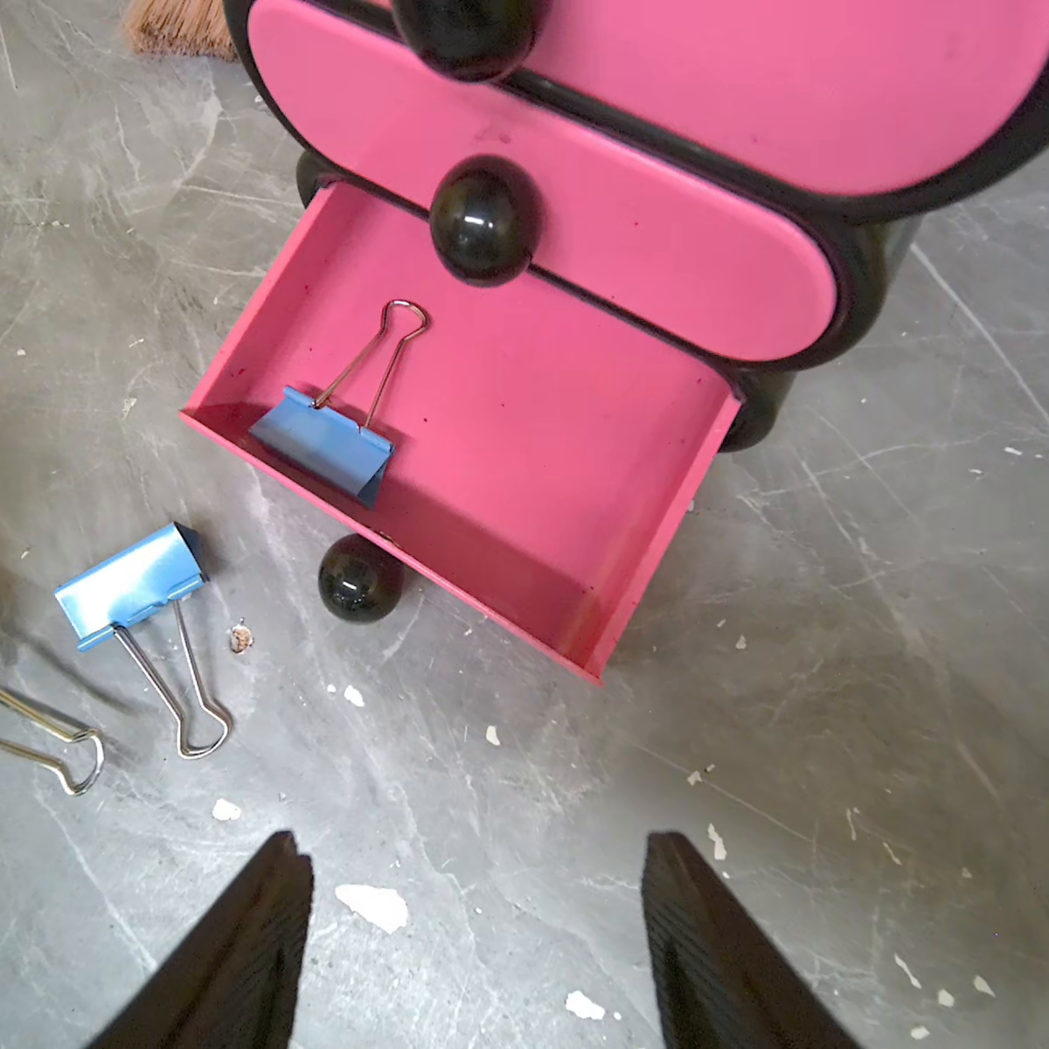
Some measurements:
the way the blue binder clip @ 154,573 has to move sideways to be horizontally centred in the shot: right.
In this picture, the blue binder clip @ 154,573 is positioned, with respect to the black knob @ 486,205, to the left.
To place the bottom drawer @ 556,424 at the blue binder clip @ 154,573, the robot would have to move it horizontally to the left in the image.
For the bottom drawer @ 556,424 versus the black knob @ 486,205 in the camera frame, the vertical direction is down.
toward the black knob @ 486,205, the camera-relative depth direction for the bottom drawer @ 556,424: closer
